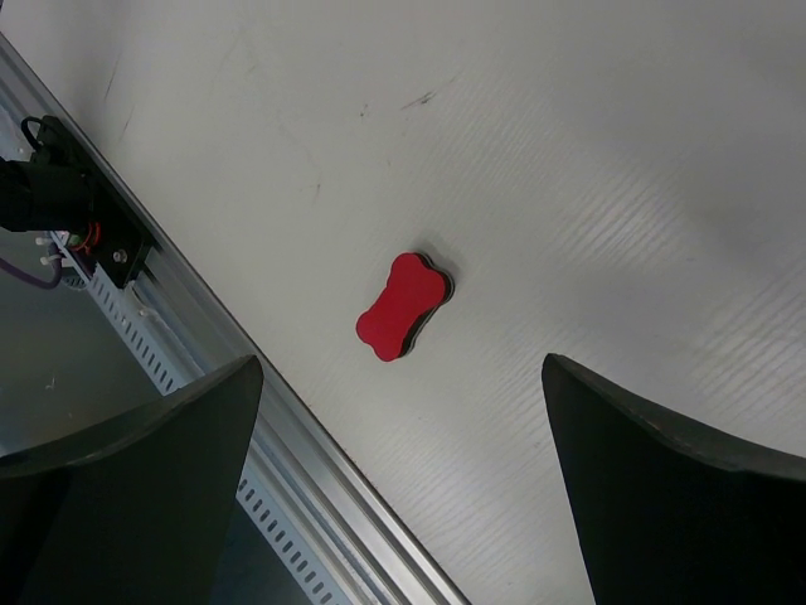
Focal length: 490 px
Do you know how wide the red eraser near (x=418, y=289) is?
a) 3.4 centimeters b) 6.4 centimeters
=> a) 3.4 centimeters
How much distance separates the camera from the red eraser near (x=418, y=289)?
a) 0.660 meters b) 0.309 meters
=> b) 0.309 meters
